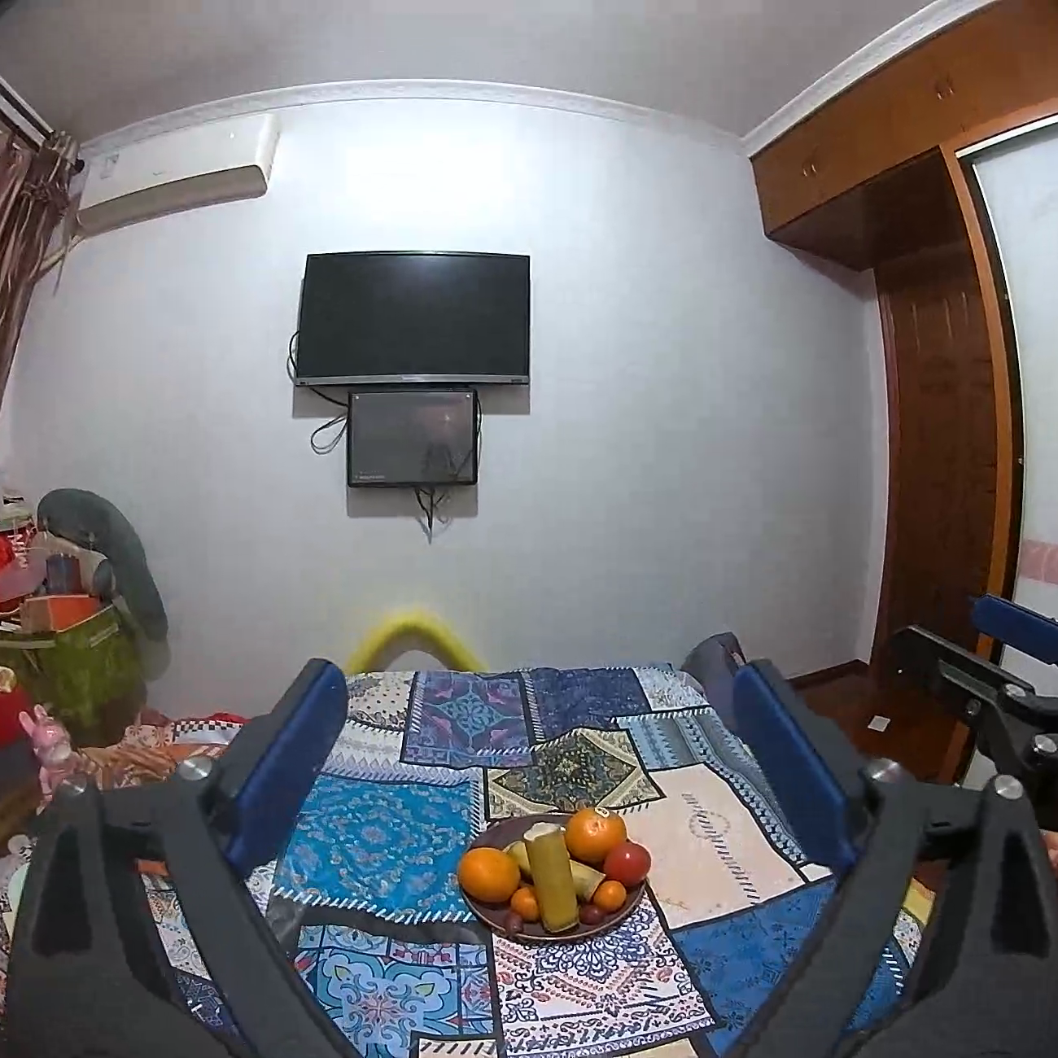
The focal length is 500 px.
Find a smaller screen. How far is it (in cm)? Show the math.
Location: (412, 439)
Endpoints: (413, 389), (413, 489)
Apparent size = 489 - 389 = 100 px
Actual size ≈ 30.0 cm
Distance = focal length · actual size / apparent size = 500 · 30.0 / 100 = 150.0 cm
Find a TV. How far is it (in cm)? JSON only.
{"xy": [414, 318], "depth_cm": 140.0}
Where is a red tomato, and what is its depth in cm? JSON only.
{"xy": [628, 863], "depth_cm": 40.9}
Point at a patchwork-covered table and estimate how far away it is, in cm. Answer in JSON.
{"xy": [377, 848], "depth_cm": 45.6}
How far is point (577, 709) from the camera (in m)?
0.810
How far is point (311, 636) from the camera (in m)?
1.475
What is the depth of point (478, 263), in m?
1.432
